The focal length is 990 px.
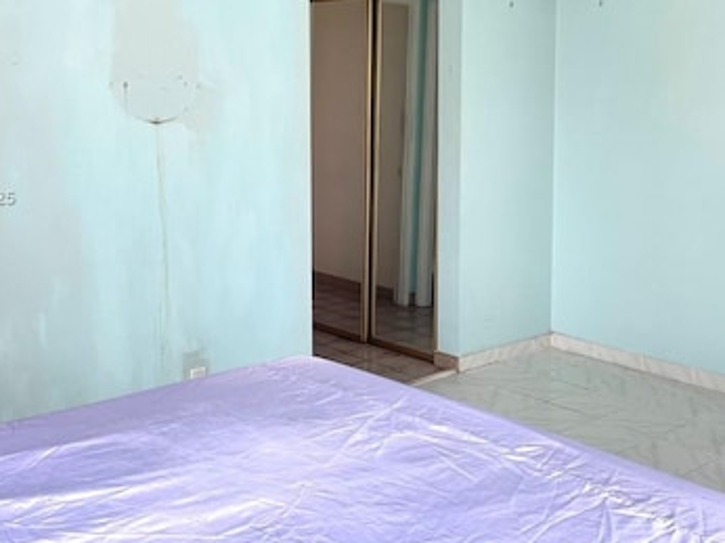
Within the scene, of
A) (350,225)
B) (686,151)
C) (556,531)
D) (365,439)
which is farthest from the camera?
(350,225)

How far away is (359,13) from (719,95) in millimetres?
2086

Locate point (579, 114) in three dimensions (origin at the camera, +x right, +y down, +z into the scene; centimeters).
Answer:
(112, -81, 504)

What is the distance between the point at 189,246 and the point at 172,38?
2.56 ft

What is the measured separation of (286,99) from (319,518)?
97.8 inches

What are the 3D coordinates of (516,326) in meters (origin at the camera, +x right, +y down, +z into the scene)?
(0.81, 0.28, 5.21)

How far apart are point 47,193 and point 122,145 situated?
324 mm

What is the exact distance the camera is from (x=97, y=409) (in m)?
2.43

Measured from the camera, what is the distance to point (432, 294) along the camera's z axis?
216 inches

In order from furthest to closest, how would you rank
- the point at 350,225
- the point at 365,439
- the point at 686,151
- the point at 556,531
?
the point at 350,225, the point at 686,151, the point at 365,439, the point at 556,531

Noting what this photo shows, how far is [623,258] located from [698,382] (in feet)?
2.31

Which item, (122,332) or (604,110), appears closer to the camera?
(122,332)

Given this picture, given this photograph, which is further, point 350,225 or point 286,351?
point 350,225

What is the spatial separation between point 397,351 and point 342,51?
1.93m

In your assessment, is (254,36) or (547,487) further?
(254,36)

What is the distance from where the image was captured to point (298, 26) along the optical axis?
13.1 ft

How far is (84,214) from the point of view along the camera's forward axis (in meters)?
3.54

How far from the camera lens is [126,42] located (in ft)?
11.7

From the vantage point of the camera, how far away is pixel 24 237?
341 centimetres

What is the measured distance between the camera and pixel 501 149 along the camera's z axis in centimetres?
496

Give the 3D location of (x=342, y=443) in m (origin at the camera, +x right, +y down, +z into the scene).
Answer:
(-0.04, 0.36, 2.16)

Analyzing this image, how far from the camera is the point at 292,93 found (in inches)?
158

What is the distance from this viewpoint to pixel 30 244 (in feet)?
11.3
